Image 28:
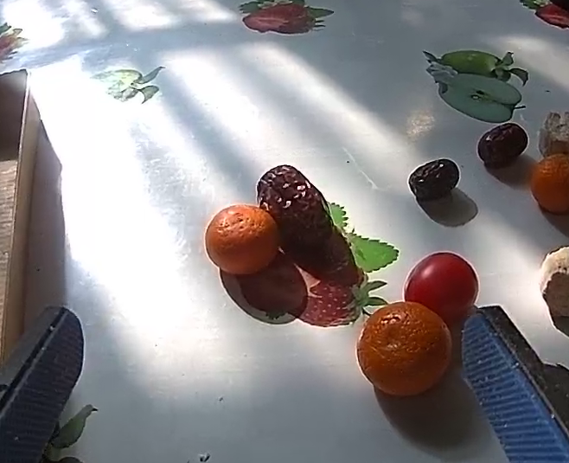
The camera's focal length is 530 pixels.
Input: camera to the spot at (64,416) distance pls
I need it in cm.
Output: Roughly 19.6 centimetres.
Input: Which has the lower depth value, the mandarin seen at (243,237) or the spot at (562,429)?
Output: It looks like the spot at (562,429) is nearer.
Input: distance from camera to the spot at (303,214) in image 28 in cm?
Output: Looks like 24.0 centimetres.
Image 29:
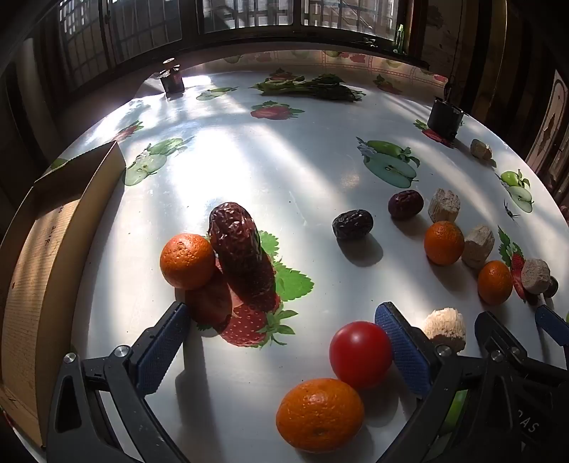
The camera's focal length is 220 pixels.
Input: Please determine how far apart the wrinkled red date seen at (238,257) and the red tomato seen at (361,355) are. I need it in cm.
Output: They're about 7.6 centimetres apart.
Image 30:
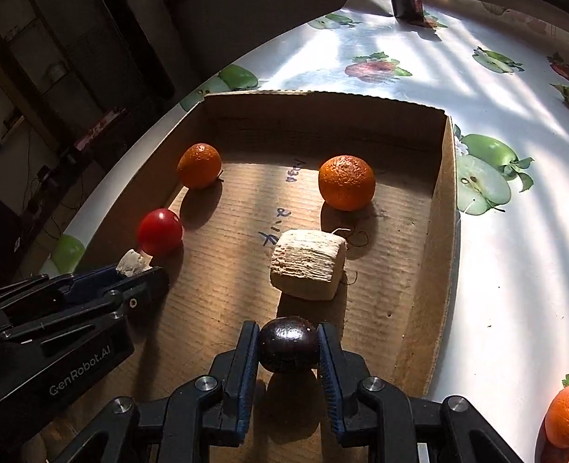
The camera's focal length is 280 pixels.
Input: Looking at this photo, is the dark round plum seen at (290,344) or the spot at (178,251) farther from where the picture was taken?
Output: The spot at (178,251), it's more distant.
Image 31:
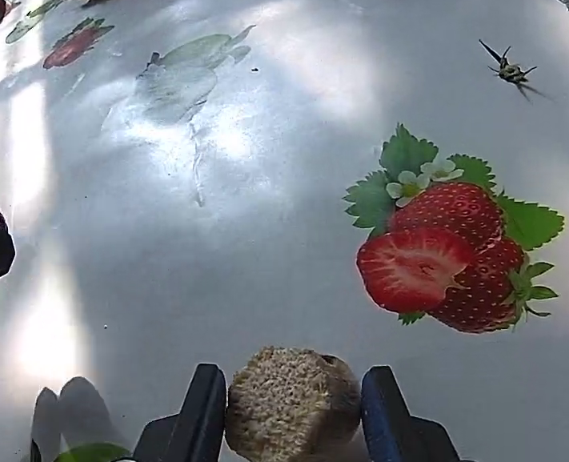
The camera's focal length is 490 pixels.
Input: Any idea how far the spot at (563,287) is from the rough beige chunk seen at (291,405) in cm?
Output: Straight line: 9.6 centimetres.
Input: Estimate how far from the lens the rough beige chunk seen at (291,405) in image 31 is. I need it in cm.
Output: I'd estimate 10.8 centimetres.
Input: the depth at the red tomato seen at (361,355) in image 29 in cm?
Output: Maybe 7.8 centimetres.
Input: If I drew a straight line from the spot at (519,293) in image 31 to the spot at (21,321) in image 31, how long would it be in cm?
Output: Straight line: 21.1 centimetres.
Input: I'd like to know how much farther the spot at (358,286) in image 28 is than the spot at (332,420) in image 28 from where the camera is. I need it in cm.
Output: 4.2 centimetres farther.
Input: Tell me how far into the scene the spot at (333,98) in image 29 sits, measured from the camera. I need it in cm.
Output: Depth: 31.0 centimetres.
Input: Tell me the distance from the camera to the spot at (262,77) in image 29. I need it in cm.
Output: Estimated at 42.9 centimetres.
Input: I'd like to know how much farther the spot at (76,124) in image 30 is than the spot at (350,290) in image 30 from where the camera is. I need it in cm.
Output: Close to 119.6 centimetres.
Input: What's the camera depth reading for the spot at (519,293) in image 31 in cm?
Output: 14.3 centimetres or so.
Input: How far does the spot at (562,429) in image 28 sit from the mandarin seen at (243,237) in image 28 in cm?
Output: About 17.2 centimetres.
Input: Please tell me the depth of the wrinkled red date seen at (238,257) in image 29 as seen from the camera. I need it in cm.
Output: Roughly 11.2 centimetres.
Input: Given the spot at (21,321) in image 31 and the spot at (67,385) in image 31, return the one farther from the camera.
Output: Looks like the spot at (21,321) in image 31.
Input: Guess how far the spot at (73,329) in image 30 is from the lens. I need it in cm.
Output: It's about 8.5 centimetres away.
